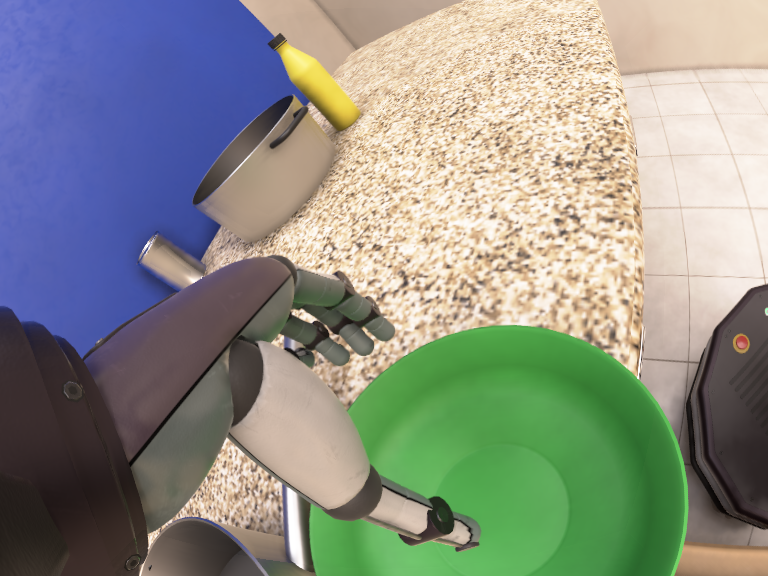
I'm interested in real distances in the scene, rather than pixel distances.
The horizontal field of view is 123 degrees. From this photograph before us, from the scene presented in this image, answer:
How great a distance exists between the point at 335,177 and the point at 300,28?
6.042 feet

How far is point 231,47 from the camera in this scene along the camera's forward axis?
72.8 centimetres

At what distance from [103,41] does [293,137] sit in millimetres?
583

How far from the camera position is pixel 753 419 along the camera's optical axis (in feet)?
1.404

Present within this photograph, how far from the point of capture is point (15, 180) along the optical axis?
398 millimetres

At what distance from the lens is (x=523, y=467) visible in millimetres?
177

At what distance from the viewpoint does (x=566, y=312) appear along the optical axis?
0.714ft

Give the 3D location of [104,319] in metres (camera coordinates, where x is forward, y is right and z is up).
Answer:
(0.568, -0.566, -0.064)

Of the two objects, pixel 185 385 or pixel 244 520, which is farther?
pixel 244 520

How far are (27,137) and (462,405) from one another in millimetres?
855

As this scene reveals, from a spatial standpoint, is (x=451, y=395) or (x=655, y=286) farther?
(x=655, y=286)

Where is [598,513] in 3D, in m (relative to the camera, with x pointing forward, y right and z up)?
(0.134, 0.109, -0.115)

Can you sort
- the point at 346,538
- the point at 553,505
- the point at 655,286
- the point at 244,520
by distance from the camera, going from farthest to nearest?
1. the point at 655,286
2. the point at 244,520
3. the point at 346,538
4. the point at 553,505

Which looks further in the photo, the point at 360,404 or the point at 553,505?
the point at 360,404

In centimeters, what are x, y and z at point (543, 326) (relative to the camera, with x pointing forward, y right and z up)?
(22.3, 10.7, -2.6)

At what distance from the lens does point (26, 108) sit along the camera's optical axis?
1.264 feet

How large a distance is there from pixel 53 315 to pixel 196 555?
56.5cm

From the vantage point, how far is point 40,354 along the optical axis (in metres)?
0.037

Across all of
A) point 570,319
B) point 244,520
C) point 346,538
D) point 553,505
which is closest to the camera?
point 553,505

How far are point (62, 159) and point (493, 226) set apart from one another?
78.1 centimetres

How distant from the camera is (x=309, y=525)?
0.179m

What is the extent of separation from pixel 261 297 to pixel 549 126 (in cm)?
34.4

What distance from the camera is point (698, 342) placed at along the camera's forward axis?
2.530 ft
